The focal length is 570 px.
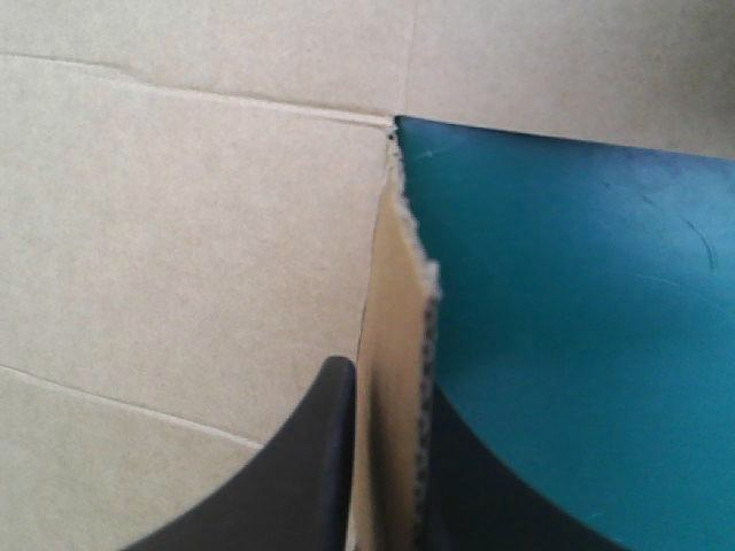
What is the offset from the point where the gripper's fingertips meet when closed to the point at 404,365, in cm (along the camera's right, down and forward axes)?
(0.6, -1.0, -1.6)

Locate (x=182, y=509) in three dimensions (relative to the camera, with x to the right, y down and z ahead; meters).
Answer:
(-0.062, 0.088, 0.193)

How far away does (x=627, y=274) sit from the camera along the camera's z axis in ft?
0.444

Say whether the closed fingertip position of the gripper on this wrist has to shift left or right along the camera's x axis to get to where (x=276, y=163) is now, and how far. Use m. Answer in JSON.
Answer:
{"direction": "left", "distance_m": 0.026}

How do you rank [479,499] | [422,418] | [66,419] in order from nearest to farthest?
[479,499] → [422,418] → [66,419]

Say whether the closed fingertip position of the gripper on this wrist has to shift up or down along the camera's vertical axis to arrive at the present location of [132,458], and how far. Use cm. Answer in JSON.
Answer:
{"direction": "down", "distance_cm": 3.9}

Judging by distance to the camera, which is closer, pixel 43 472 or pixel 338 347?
pixel 338 347

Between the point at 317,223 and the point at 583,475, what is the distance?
97 millimetres

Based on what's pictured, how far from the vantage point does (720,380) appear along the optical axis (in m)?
0.135

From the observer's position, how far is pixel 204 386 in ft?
0.587

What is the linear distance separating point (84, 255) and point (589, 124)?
0.498ft

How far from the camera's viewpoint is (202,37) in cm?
15.3

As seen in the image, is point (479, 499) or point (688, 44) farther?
point (688, 44)

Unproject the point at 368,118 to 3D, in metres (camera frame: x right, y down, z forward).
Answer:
(0.001, -0.033, 0.145)

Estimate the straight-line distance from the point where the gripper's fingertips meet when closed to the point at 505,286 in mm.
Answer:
46

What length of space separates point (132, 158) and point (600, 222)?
130 mm

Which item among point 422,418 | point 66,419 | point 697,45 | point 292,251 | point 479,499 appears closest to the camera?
point 479,499

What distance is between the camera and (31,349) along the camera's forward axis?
0.642ft

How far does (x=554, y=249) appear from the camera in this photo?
0.139m

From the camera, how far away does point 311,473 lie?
0.250 feet

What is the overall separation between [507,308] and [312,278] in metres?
0.053

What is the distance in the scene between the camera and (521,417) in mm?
151

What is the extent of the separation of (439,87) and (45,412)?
0.174 m

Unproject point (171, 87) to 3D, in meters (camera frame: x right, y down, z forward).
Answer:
(-0.054, -0.045, 0.159)

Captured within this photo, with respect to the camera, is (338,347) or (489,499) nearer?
(489,499)

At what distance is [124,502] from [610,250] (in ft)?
0.587

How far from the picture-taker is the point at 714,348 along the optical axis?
0.134 m
